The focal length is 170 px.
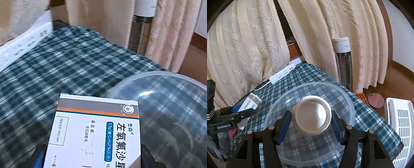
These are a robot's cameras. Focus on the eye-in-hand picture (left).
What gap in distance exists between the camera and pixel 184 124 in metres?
0.234

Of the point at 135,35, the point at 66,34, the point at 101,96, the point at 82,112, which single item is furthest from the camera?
the point at 135,35

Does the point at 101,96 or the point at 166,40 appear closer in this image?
the point at 101,96

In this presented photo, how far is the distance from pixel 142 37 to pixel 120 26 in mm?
158

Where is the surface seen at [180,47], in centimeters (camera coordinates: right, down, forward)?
(66.3, -32.5, 130.0)

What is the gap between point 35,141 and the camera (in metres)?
0.198

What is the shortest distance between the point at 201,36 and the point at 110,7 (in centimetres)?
225.5

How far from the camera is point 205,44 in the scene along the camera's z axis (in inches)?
83.61

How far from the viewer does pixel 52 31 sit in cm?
41.8

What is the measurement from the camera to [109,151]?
0.331 ft

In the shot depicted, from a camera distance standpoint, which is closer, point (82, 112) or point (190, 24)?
point (82, 112)

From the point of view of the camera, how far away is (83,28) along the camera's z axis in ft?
1.418

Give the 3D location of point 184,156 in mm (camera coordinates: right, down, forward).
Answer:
(114, 96, 194)

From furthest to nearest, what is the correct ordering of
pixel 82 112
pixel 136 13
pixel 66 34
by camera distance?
pixel 136 13, pixel 66 34, pixel 82 112

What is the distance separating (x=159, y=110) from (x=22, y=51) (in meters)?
0.312

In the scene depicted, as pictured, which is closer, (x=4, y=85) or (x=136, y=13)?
(x=4, y=85)

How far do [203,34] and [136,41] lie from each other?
6.807ft

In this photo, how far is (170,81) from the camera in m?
0.283

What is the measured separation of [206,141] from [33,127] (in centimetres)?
26.2

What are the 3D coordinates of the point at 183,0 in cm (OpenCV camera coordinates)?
(54.9, -57.7, 93.3)

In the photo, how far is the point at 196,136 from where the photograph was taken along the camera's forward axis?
22.0 cm

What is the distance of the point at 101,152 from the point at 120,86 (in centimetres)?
14.7

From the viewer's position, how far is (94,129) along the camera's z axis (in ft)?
0.363
